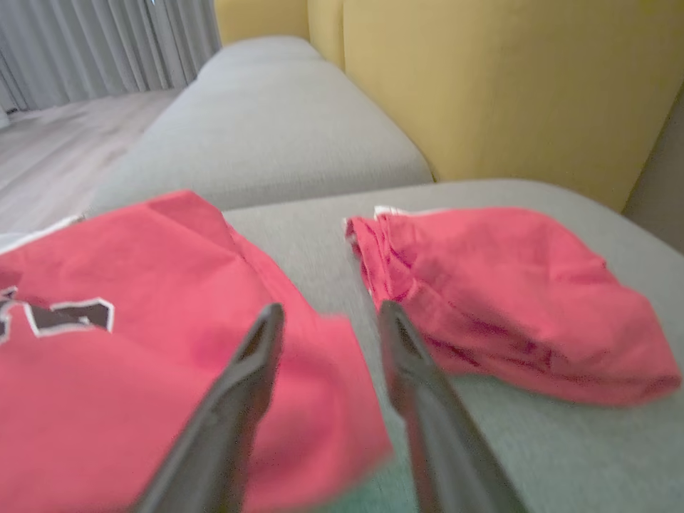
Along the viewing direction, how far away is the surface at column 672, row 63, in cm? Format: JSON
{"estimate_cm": 46.4}
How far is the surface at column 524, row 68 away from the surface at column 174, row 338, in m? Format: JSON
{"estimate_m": 0.494}
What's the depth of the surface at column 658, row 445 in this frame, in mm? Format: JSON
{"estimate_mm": 157}
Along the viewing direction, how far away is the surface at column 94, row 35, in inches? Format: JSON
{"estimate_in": 112.1}
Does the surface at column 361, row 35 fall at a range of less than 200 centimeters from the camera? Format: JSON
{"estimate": true}
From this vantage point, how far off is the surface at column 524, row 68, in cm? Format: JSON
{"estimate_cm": 45.2}
